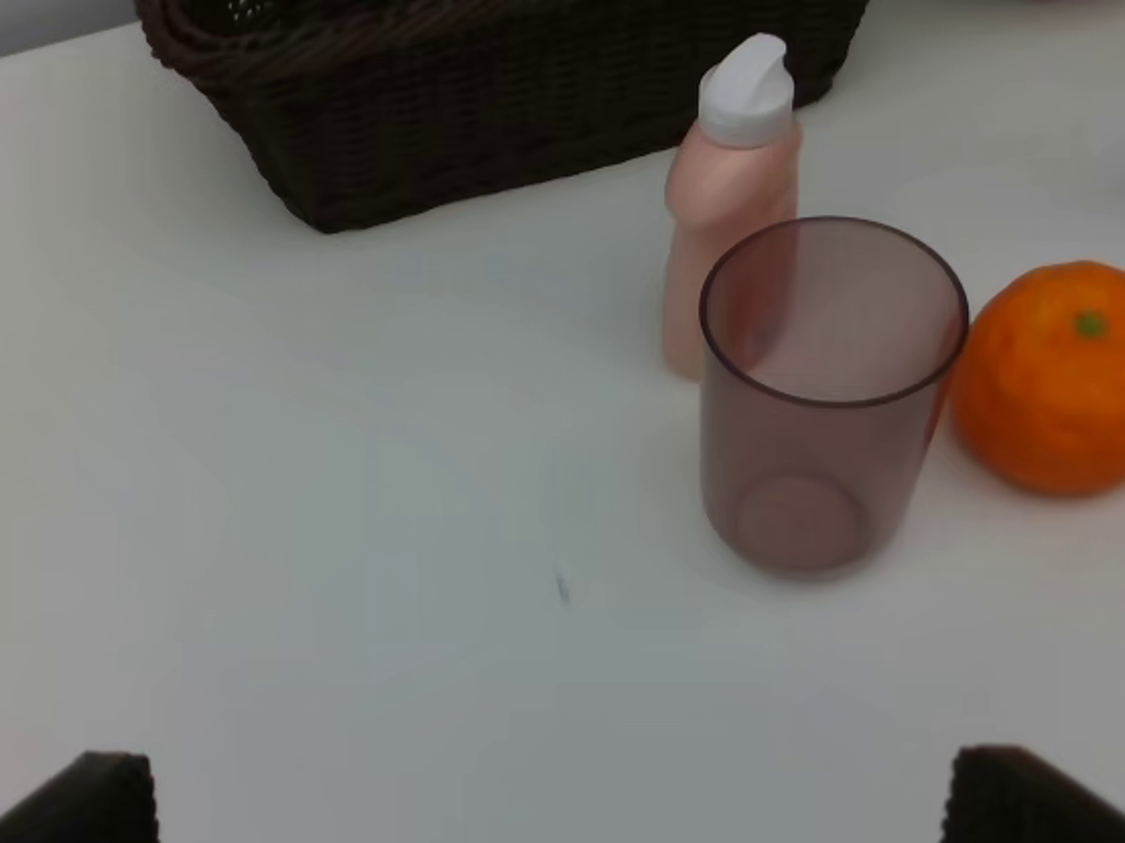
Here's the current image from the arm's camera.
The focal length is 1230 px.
Could you estimate how far the cup located at (x=835, y=317) is from the camera? Tell me briefly.
Answer: The cup located at (x=835, y=317) lies at roughly 37.8cm from the camera.
Could you estimate how far the pink bottle located at (x=732, y=187) is from the camera? Tell me briefly.
Answer: The pink bottle located at (x=732, y=187) lies at roughly 38.7cm from the camera.
Could you estimate how far the orange located at (x=1056, y=374) is from the camera? Tell me briefly.
Answer: The orange located at (x=1056, y=374) lies at roughly 38.3cm from the camera.
Could you estimate how far the dark basket located at (x=378, y=106) is from the camera? Tell me briefly.
Answer: The dark basket located at (x=378, y=106) lies at roughly 45.8cm from the camera.
From end to end, how long is the cup located at (x=835, y=317)? Tell me briefly.
Answer: The real-world length of the cup located at (x=835, y=317) comes to approximately 10.8cm.
Set the gripper width for the cup located at (x=835, y=317): how wide is it? Tell me briefly.
Answer: The true width of the cup located at (x=835, y=317) is 6.6cm.
